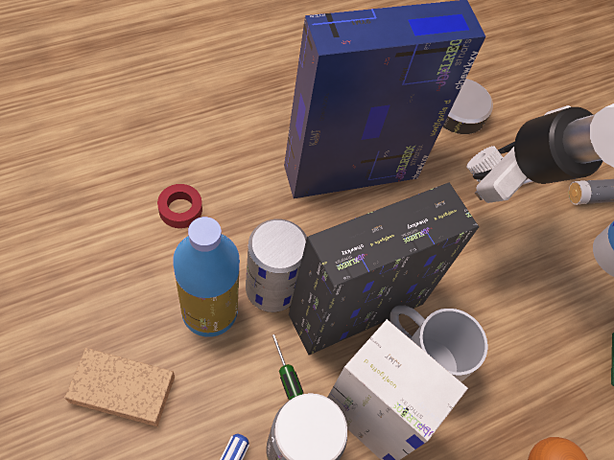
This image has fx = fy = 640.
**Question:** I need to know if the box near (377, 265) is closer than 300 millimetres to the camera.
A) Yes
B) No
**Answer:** B

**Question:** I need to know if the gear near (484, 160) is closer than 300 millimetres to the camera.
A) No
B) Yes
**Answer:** A

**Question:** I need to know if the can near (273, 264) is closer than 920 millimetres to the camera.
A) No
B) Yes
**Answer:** B

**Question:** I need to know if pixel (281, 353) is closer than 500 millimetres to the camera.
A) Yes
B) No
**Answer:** B

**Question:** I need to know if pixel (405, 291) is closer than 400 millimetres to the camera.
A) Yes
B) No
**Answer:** B

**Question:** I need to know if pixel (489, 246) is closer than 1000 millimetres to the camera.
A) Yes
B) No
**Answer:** A

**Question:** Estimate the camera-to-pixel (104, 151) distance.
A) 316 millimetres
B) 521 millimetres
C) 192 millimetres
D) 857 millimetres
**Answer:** D

